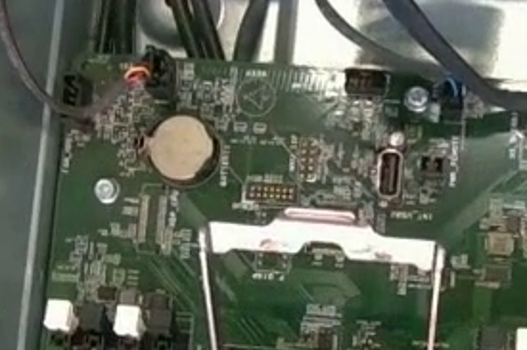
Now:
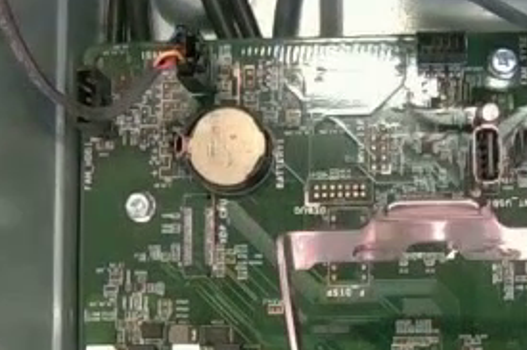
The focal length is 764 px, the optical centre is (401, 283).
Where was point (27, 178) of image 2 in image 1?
[14, 160]
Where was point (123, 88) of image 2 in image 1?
[102, 91]
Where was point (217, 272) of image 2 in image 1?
[164, 250]
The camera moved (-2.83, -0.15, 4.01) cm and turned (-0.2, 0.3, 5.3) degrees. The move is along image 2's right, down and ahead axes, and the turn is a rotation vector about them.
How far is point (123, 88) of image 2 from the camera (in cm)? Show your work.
Match in image 1: (102, 91)
Lens distortion: small
Without the rotation = (102, 91) rotated by (0.2, -0.3, -5.3) degrees = (80, 116)
Shift in x = 80 - 123 = -43 px
Pixels from centre = 80 - 401 = -321 px
Depth = (focal length * move right - pixels from centre * move ahead) / shift = (764 * (-2.83) - (-321) * 4.01) / (-43) = (-2162.12 - (-1287.21)) / (-43) = -874.91 / (-43) = 20.3 cm
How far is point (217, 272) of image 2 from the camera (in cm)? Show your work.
Match in image 1: (164, 250)
Lens distortion: small
Without the rotation = (164, 250) rotated by (0.2, -0.3, -5.3) degrees = (157, 270)
Shift in x = 157 - 217 = -60 px
Pixels from centre = 157 - 401 = -244 px
Depth = (focal length * move right - pixels from centre * move ahead) / shift = (764 * (-2.83) - (-244) * 4.01) / (-60) = (-2162.12 - (-978.44)) / (-60) = -1183.68 / (-60) = 19.7 cm
